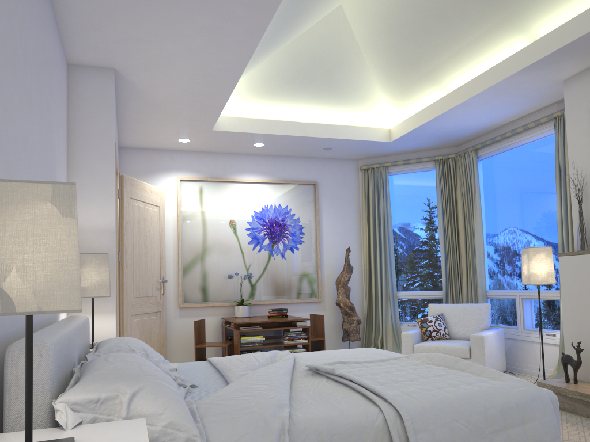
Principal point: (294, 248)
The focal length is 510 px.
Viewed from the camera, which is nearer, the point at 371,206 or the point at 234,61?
the point at 234,61

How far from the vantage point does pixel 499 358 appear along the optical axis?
4.85 m

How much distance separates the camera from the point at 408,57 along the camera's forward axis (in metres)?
4.68

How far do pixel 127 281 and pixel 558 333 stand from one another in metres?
3.96

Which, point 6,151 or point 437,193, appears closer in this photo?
point 6,151

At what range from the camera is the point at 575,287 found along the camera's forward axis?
3.83 meters

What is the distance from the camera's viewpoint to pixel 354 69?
5.09 m

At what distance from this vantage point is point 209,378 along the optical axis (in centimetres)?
250

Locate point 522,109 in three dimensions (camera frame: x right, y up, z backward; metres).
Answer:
(2.09, 1.29, -4.70)

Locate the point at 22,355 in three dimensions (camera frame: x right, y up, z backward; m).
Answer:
(-0.75, -0.30, -1.41)

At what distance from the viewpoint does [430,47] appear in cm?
443

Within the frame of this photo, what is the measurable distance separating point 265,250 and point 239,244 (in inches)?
12.6

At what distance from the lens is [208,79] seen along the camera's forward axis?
3806 millimetres

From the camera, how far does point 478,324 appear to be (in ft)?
16.3

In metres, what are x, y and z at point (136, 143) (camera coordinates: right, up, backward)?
(-1.69, 1.12, -5.44)

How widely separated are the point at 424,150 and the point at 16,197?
220 inches

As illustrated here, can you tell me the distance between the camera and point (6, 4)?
5.52ft

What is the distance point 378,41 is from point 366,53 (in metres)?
0.25

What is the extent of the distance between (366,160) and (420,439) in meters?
5.02

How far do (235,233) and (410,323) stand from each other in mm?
2342

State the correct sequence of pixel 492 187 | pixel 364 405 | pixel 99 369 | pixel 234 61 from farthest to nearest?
pixel 492 187 → pixel 234 61 → pixel 364 405 → pixel 99 369

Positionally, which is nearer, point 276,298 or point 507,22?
point 507,22

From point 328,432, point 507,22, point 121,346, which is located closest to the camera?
point 328,432
